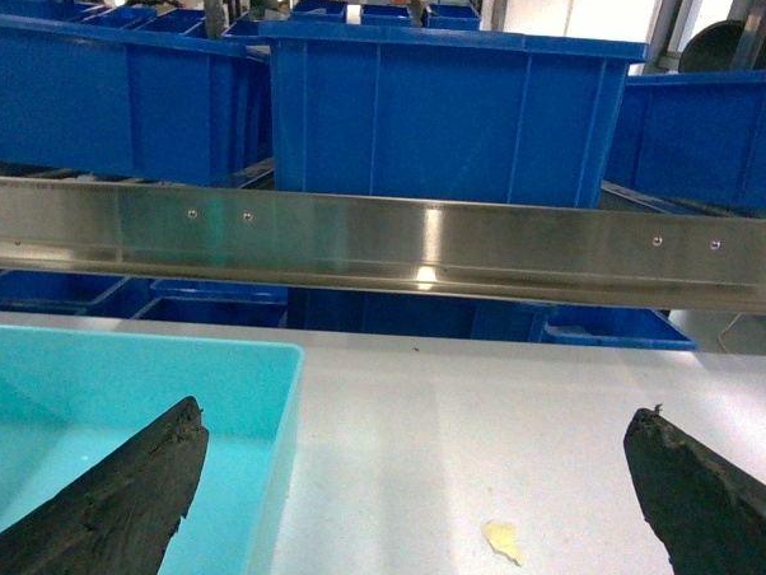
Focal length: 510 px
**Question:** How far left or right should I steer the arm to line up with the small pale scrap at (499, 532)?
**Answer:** My estimate is 8.6 cm right.

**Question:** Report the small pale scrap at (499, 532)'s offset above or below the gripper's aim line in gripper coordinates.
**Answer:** Move 26.9 cm down.

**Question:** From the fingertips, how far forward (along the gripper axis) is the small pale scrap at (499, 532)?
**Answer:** 16.6 cm in the pointing direction.

